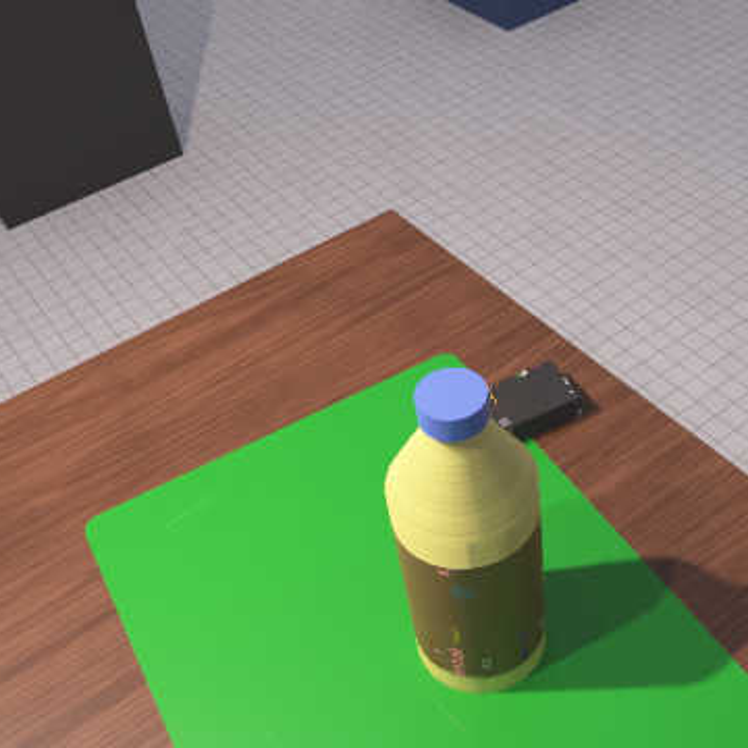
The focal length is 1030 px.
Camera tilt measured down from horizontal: 43 deg
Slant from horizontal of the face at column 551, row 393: 1 deg
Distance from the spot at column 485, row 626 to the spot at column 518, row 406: 187 mm
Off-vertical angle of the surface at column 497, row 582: 0 deg
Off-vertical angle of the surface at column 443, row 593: 0 deg
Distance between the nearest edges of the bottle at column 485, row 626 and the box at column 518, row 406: 94 mm
